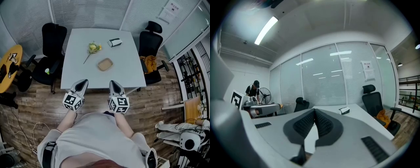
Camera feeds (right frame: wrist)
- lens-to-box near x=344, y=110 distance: 0.6 metres
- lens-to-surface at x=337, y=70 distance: 1.1 metres
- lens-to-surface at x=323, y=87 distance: 1.2 metres
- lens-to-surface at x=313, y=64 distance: 1.3 metres
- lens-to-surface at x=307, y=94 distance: 1.3 metres
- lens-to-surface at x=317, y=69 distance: 1.3 metres
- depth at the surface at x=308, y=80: 1.3 metres
